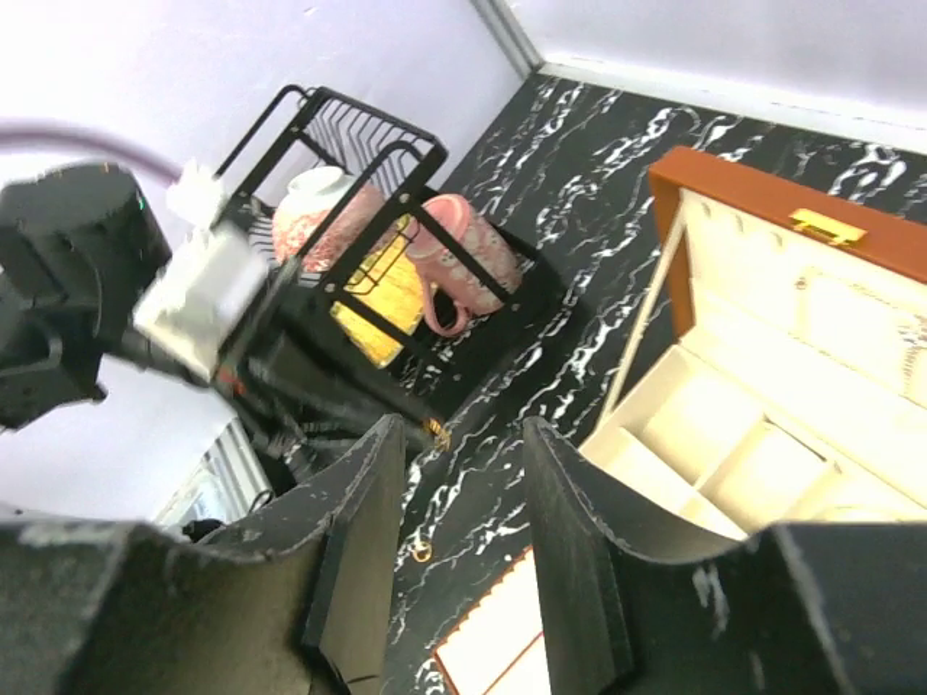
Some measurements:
The estimated depth of the pink mug @ [439, 268] from the camera is 58.1 cm.
The left/right gap between the gripper fingers and the pink mug @ [439, 268] measures 2.7 cm left.
